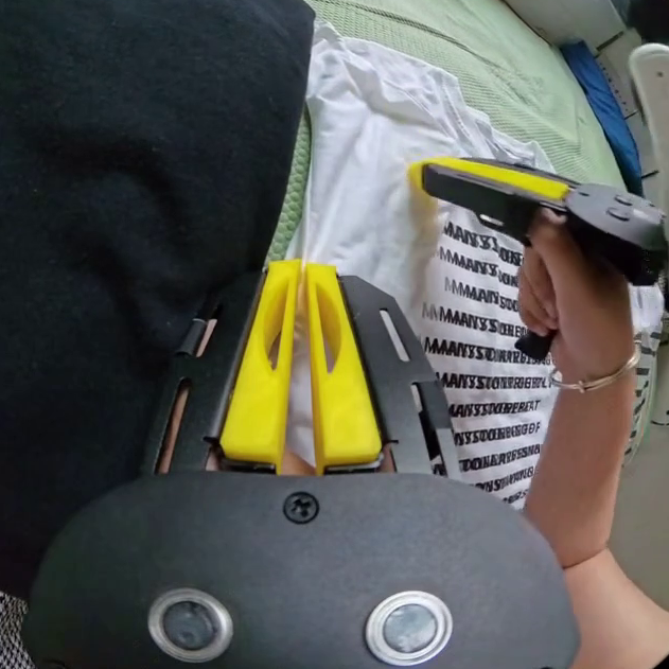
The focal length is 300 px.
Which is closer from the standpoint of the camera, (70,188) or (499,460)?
(70,188)

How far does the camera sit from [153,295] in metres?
0.12

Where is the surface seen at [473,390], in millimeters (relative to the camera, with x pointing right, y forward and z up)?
(169, 345, -72)

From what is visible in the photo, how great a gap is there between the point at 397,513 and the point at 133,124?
0.576 ft

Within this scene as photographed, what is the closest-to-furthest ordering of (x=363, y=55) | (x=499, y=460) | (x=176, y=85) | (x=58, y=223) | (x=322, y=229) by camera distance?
(x=58, y=223) < (x=176, y=85) < (x=322, y=229) < (x=363, y=55) < (x=499, y=460)

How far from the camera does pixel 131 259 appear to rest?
0.361ft

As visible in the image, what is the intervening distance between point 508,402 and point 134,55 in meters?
0.51

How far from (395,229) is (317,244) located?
10.1cm

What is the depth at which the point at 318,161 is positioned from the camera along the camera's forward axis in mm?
227

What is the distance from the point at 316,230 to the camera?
9.03 inches

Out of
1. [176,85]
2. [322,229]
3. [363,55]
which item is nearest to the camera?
[176,85]

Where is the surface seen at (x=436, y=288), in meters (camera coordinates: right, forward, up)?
(0.113, 0.318, 0.048)

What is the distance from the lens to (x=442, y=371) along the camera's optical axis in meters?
0.32

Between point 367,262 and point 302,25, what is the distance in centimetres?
21.4

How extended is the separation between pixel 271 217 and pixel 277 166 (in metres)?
0.03

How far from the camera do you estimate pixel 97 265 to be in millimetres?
99

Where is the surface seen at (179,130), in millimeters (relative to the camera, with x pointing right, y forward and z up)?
(-78, 113, 100)

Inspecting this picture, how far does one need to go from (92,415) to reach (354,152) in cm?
28.7

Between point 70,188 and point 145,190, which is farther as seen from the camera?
point 145,190

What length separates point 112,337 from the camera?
10.8 centimetres

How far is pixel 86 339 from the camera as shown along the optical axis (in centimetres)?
9.8

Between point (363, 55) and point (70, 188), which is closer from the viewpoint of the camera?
point (70, 188)

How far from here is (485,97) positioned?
399 millimetres
